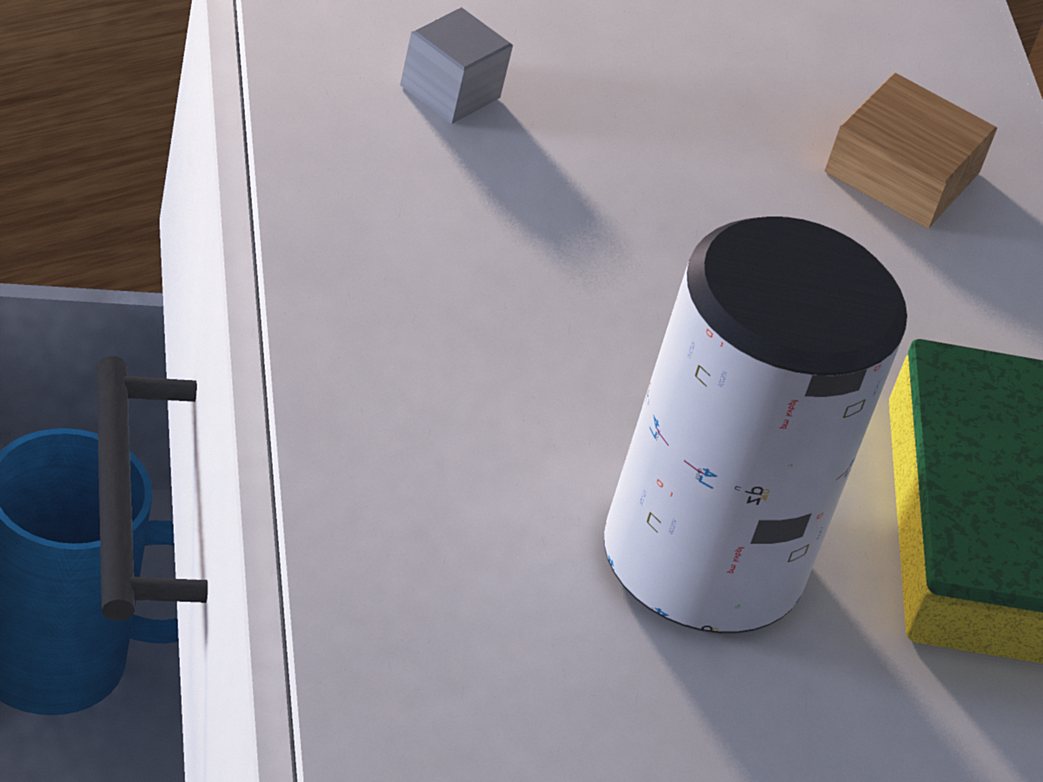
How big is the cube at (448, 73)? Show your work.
Physical size: about 3.6 cm
Opposite edges: (426, 104), (485, 24)
Size in the image = sqrt((485 - 426)^2 + (104 - 24)^2) = 99 px
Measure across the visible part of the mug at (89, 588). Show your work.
Physical size: about 11.8 cm
Opposite edges: (89, 432), (89, 706)
Size in the image = 706 - 432 = 274 px
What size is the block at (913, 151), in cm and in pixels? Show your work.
Physical size: about 5.2 cm
Opposite edges: (850, 116), (970, 182)
Size in the image = sqrt((970 - 850)^2 + (182 - 116)^2) = 137 px
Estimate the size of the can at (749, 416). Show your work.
Physical size: about 13.3 cm
Opposite edges: (669, 619), (824, 226)
Size in the image = sqrt((824 - 669)^2 + (619 - 226)^2) = 422 px
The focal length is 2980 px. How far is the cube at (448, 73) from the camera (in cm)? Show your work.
Depth = focal length * physical size / size in the image = 2980 * 3.6 / 99 = 108.4 cm
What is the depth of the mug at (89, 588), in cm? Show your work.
Depth = focal length * physical size / size in the image = 2980 * 11.8 / 274 = 128.3 cm
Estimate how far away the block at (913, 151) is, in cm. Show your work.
Depth = focal length * physical size / size in the image = 2980 * 5.2 / 137 = 113.1 cm
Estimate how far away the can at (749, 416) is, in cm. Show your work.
Depth = focal length * physical size / size in the image = 2980 * 13.3 / 422 = 93.9 cm
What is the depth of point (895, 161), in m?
1.082
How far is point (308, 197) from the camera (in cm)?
103.6
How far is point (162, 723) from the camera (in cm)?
124.7
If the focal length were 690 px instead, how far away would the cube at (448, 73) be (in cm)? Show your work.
Depth = focal length * physical size / size in the image = 690 * 3.6 / 99 = 25.1 cm
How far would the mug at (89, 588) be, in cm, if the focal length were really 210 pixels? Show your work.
Depth = focal length * physical size / size in the image = 210 * 11.8 / 274 = 9.0 cm
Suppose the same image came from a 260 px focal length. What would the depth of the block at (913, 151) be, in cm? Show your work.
Depth = focal length * physical size / size in the image = 260 * 5.2 / 137 = 9.9 cm
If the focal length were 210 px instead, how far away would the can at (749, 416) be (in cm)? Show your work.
Depth = focal length * physical size / size in the image = 210 * 13.3 / 422 = 6.6 cm
